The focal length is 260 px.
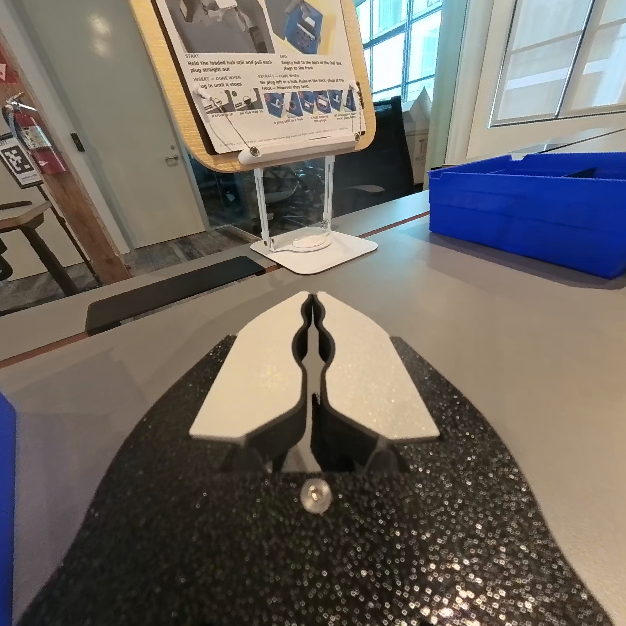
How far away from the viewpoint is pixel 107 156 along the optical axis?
277.9 cm

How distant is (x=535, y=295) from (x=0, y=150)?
302.2 cm

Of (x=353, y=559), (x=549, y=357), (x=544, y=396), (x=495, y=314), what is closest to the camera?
(x=353, y=559)

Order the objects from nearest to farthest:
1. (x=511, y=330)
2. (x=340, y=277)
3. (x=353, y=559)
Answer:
(x=353, y=559) < (x=511, y=330) < (x=340, y=277)

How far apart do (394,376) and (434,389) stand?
1.2cm

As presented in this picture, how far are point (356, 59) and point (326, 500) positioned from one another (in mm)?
603

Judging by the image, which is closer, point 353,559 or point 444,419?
point 353,559

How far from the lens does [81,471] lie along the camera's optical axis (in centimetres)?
17.8

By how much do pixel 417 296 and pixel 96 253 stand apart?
244.6cm

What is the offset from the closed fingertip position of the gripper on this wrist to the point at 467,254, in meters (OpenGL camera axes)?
(0.233, 0.080, -0.253)

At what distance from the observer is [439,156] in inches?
150.24

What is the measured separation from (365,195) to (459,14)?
3.975 m

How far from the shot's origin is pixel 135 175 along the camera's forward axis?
298.0cm

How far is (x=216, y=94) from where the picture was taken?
0.333 metres

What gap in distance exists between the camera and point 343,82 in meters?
0.428

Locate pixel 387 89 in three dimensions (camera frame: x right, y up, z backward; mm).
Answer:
(1228, 3684, -4329)

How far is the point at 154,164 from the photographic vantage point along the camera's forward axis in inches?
119.65

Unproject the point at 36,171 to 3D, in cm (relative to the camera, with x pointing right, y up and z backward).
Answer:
(-196.1, 100.4, -186.1)

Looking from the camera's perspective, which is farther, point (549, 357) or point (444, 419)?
point (549, 357)

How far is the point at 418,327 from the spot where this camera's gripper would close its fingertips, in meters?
0.164

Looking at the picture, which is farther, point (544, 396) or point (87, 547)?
point (544, 396)

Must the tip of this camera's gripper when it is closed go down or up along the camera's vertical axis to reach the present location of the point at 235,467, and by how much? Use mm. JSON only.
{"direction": "down", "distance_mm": 43}

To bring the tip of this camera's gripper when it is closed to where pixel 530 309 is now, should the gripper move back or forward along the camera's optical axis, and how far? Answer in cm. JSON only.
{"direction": "forward", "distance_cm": 12.6}

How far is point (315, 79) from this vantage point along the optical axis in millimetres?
401

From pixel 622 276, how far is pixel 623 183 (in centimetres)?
10.8

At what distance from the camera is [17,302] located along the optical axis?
2.277m

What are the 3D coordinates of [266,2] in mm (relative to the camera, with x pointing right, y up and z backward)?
(-62, 414, -350)
